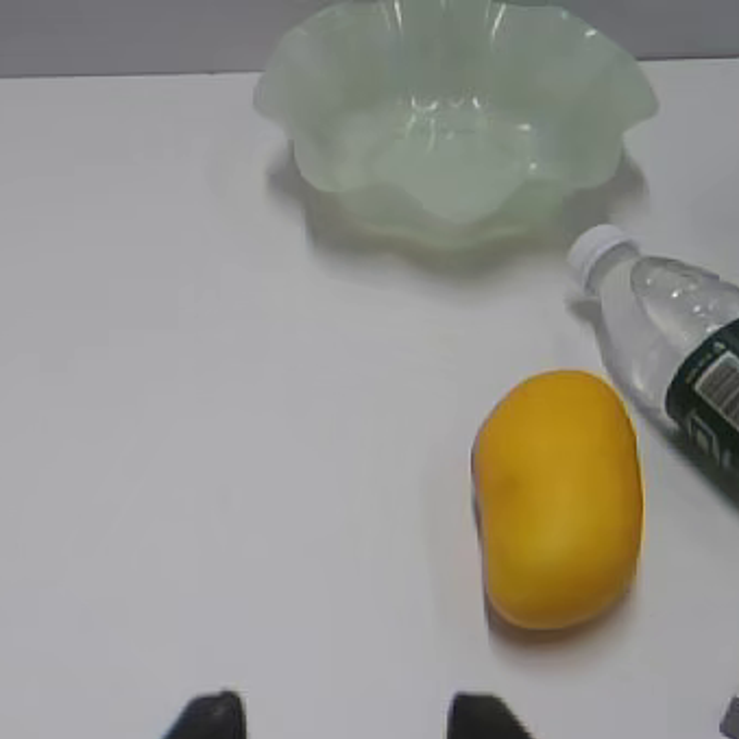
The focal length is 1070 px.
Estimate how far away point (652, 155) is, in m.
0.618
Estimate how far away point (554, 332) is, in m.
0.522
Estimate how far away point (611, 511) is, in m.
0.388
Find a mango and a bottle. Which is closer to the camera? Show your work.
Mango: pixel (559, 480), depth ≈ 39.3 cm
Bottle: pixel (698, 354), depth ≈ 44.2 cm
Depths: 39.3 < 44.2
Closer: mango
